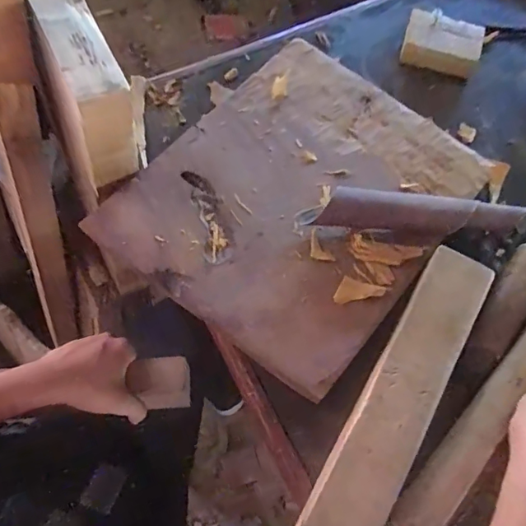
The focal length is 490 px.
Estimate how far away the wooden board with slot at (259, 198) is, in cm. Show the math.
Opposite edges: (371, 82), (196, 317)
Real span ≈ 23.6 cm
Span in pixels = √((371 − 196)² + (317 − 82)²) = 293 px
Distance from the camera = focal length × real span ÷ span in pixels = 490 × 23.6 ÷ 293 = 39.5 cm
